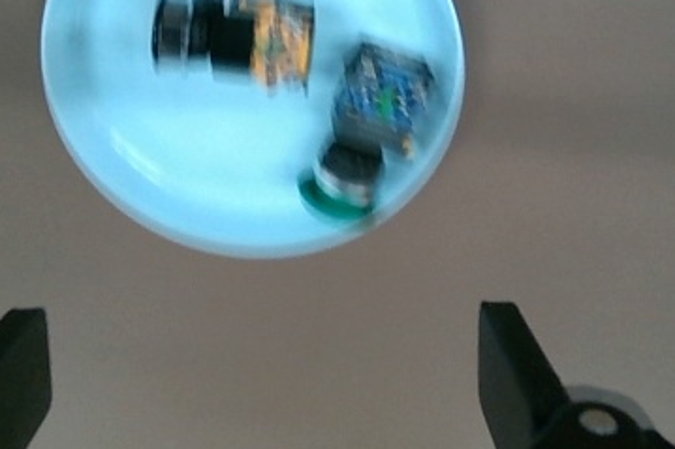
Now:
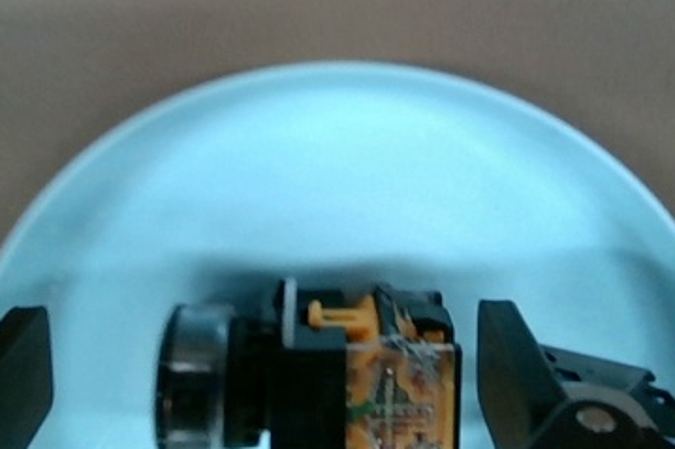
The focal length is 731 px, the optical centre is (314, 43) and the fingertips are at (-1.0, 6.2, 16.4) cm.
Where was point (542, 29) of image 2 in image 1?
out of view
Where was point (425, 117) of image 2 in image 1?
out of view
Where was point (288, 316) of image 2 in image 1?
out of view
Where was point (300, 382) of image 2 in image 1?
[230, 33]
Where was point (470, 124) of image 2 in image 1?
out of view
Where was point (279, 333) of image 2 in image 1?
[222, 9]
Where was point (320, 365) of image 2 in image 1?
[241, 26]
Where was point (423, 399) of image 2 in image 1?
[293, 47]
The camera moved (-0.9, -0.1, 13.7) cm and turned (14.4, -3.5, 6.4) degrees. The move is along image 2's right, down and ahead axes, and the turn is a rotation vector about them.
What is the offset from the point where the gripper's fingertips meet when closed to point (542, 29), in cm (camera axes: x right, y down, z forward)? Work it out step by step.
Match in image 1: out of view, so can't triangulate
Estimated depth ≈ 17.5 cm
Right of the camera = (x − centre x) × depth ÷ focal length = (542 − 314) × 17.5 ÷ 731 = 5.5 cm
Down from the camera = (y − centre y) × depth ÷ focal length = (29 − 43) × 17.5 ÷ 731 = -0.3 cm
Offset = (right, down, depth) − fingertips = (5.5, -0.3, 17.5) − (-1.0, 6.2, 16.4) = (6.5, -6.5, 1.1) cm
Would closing now pinch that exact spot? no
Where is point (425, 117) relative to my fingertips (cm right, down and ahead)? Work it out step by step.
Match in image 1: out of view, so can't triangulate
Estimated depth ≈ 17.4 cm
Right of the camera = (x − centre x) × depth ÷ focal length = (425 − 314) × 17.4 ÷ 731 = 2.6 cm
Down from the camera = (y − centre y) × depth ÷ focal length = (117 − 43) × 17.4 ÷ 731 = 1.8 cm
Offset = (right, down, depth) − fingertips = (2.6, 1.8, 17.4) − (-1.0, 6.2, 16.4) = (3.6, -4.4, 1.0) cm
Would closing now pinch that exact spot? no
